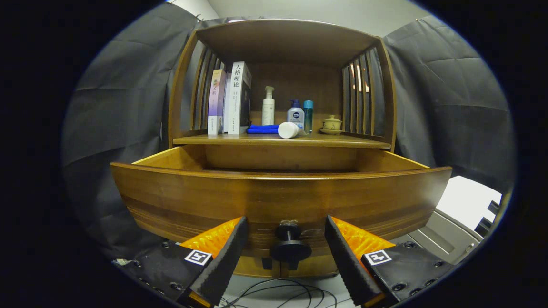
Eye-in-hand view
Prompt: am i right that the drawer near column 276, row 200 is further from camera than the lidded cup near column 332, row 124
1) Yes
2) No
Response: 2

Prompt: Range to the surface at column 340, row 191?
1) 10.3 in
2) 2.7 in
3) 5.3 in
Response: 3

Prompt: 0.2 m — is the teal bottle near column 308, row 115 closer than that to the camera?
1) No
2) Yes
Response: 1

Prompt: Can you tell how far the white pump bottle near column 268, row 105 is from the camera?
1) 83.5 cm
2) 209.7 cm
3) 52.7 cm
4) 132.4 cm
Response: 3

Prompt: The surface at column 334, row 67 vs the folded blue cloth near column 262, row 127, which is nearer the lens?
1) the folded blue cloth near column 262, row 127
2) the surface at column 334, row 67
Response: 1

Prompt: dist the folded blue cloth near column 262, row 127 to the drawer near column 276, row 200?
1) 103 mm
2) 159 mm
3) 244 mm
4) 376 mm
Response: 4

